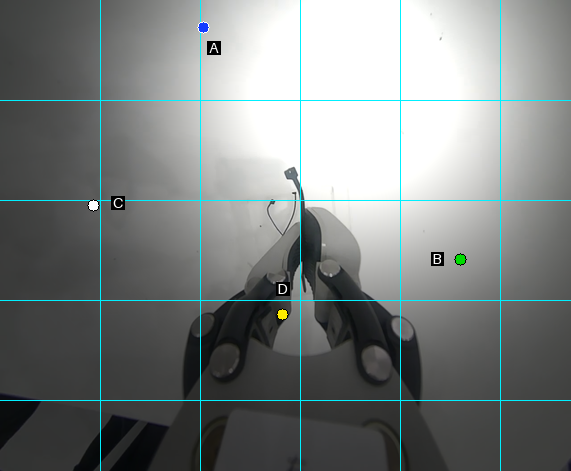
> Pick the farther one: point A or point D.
point A
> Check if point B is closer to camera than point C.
no
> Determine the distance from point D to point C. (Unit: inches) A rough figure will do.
8 inches
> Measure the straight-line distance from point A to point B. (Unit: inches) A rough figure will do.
13 inches
